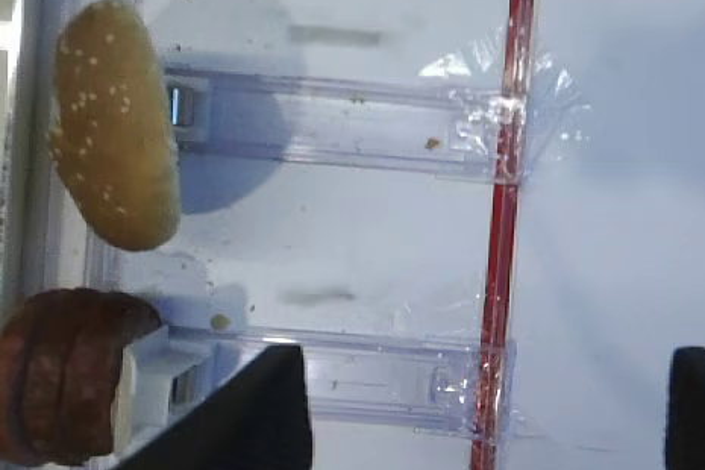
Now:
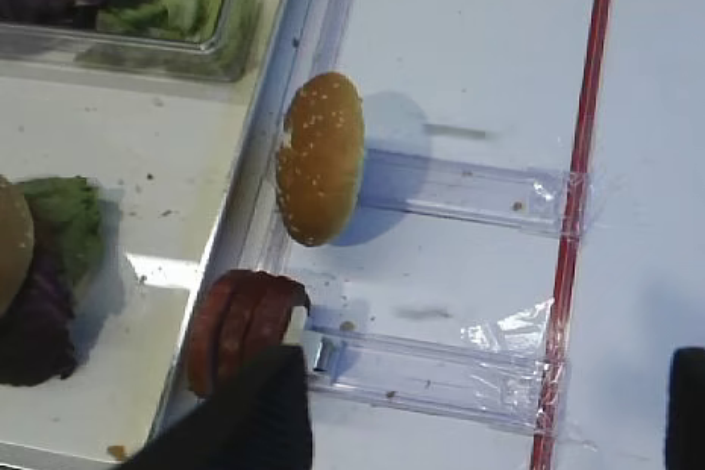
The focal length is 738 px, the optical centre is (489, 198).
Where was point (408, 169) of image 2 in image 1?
[274, 98]
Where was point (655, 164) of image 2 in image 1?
[620, 65]
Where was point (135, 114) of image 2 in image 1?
out of view
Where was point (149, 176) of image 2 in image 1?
out of view
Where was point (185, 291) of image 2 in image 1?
out of view
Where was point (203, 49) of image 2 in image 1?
out of view
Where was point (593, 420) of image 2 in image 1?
[544, 412]
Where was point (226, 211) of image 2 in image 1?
[22, 190]
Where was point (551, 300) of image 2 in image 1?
[486, 268]
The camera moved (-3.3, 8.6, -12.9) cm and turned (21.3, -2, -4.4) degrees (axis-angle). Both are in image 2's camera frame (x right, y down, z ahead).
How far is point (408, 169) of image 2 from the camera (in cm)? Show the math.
In image 1: (274, 98)
Lens distortion: small
With the camera's turn undone = (274, 98) rotated by (-21.3, 2, 4.4) degrees = (296, 360)
Disparity in y = 360 - 169 = 191 px
Pixels from centre = 360 - 198 = 162 px
Depth = (focal length * move down - pixels from centre * move ahead) / disparity = (738 * 8.6 - 162 * (-12.9)) / 191 = (6346.8 - (-2089.8)) / 191 = 8436.6 / 191 = 44.2 cm
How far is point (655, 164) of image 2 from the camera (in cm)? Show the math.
In image 1: (620, 65)
Lens distortion: small
With the camera's turn undone = (620, 65) rotated by (-21.3, 2, 4.4) degrees = (647, 354)
Disparity in y = 354 - 164 = 190 px
Pixels from centre = 354 - 198 = 156 px
Depth = (focal length * move down - pixels from centre * move ahead) / disparity = (738 * 8.6 - 156 * (-12.9)) / 190 = (6346.8 - (-2012.4)) / 190 = 8359.2 / 190 = 44.0 cm
